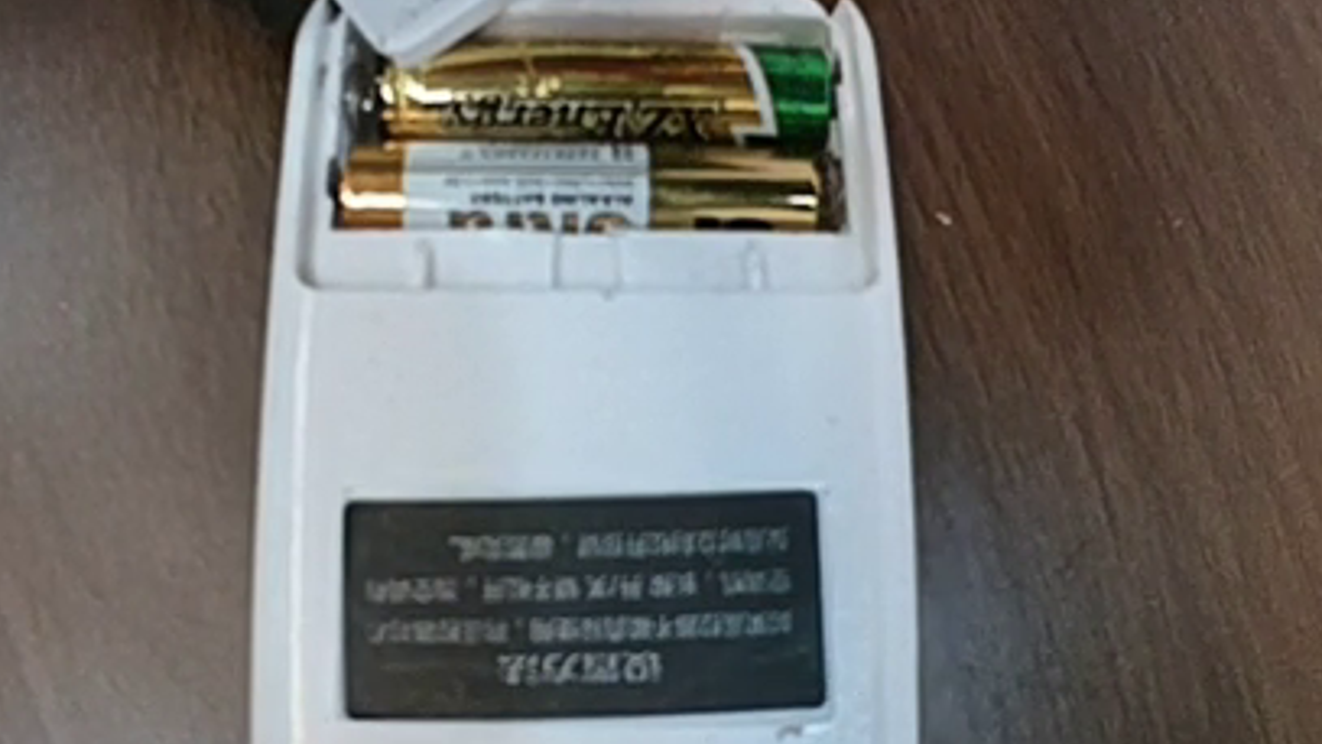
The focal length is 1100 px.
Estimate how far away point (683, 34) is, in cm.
10.0
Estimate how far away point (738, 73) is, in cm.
9.7
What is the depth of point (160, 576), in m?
0.10
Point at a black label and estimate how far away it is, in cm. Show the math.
Pixel: (527, 609)
Edge pixels: (347, 614), (821, 600)
Size in pixels = sqrt((821 - 347)^2 + (614 - 600)^2) = 474 px
True size: about 3.6 cm
Distance = focal length * true size / size in pixels = 1100 * 3.6 / 474 = 8.4 cm
